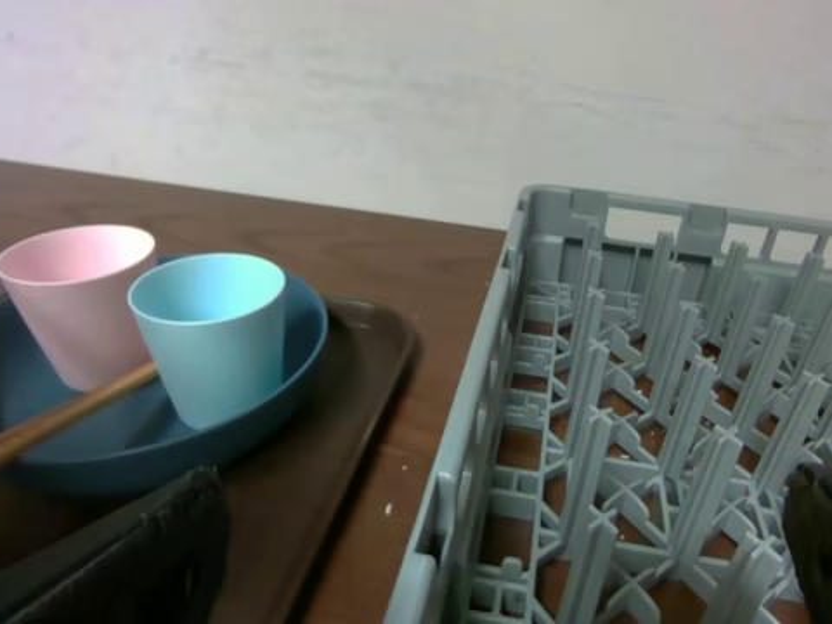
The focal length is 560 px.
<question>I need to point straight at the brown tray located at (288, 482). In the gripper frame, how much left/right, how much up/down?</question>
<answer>left by 11.1 cm, down by 13.9 cm</answer>
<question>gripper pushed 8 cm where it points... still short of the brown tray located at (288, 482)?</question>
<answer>yes</answer>
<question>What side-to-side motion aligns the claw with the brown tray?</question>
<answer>left by 11.1 cm</answer>
